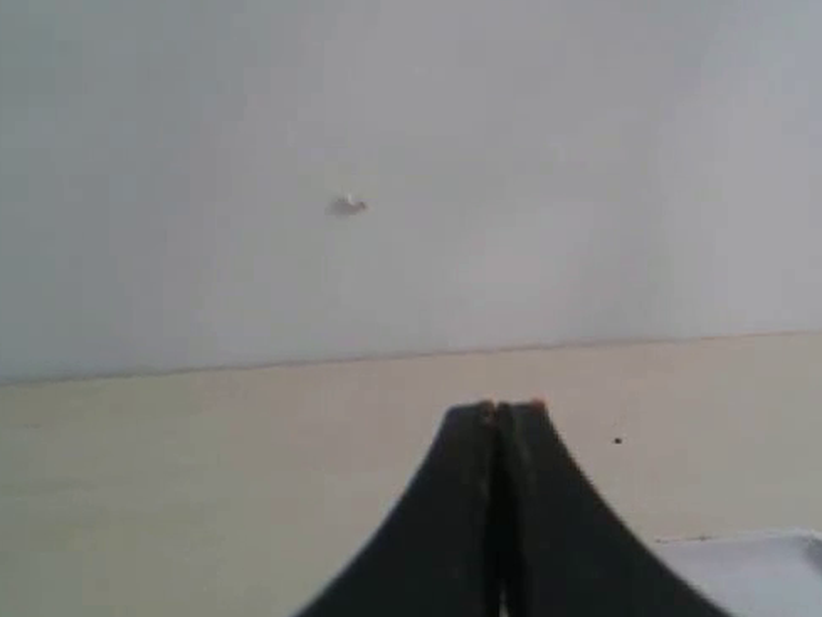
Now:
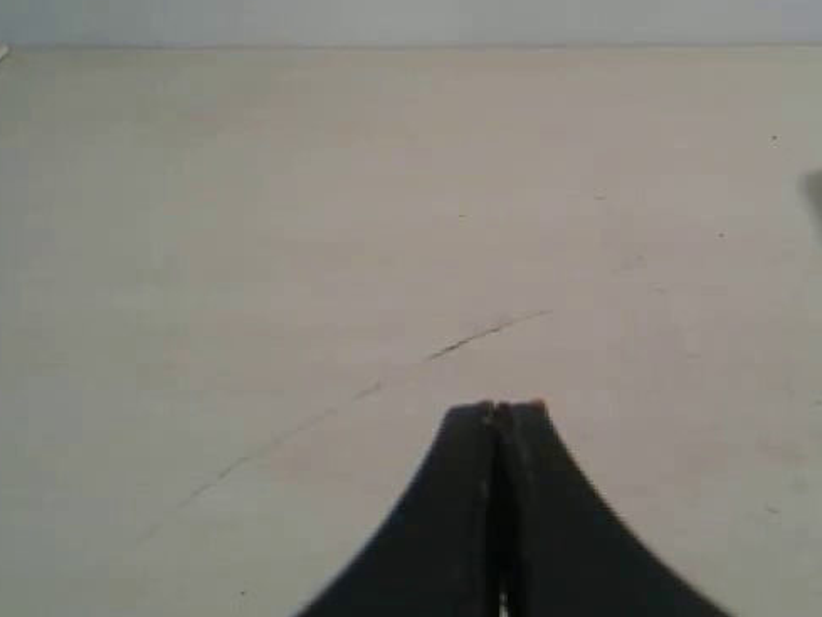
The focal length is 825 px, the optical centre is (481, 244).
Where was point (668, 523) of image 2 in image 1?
out of view
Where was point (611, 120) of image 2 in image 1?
[276, 502]
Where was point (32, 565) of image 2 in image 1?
out of view
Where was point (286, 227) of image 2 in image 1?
out of view
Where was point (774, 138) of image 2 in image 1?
hidden
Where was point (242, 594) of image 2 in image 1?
out of view
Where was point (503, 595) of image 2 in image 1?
on the gripper
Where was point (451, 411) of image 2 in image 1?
on the gripper
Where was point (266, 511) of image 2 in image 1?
out of view
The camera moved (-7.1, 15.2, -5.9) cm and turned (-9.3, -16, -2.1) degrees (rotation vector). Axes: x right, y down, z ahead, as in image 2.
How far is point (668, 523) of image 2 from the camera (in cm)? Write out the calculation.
Match in image 1: out of view, so can't triangulate
Estimated depth ≈ 30.5 cm
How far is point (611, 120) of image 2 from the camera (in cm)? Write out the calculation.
Match in image 1: (276, 502)
Lens distortion: small
Without the rotation = (276, 502) rotated by (9.3, 16, 2.1) degrees = (508, 352)
Parallax in y = 352 - 120 = 232 px
Pixels from centre = 352 - 244 = 108 px
Depth = (focal length * move down - pixels from centre * move ahead) / parallax = (825 * 15.2 - 108 * (-5.9)) / 232 = (12540 - (-637.2)) / 232 = 13177.2 / 232 = 56.8 cm
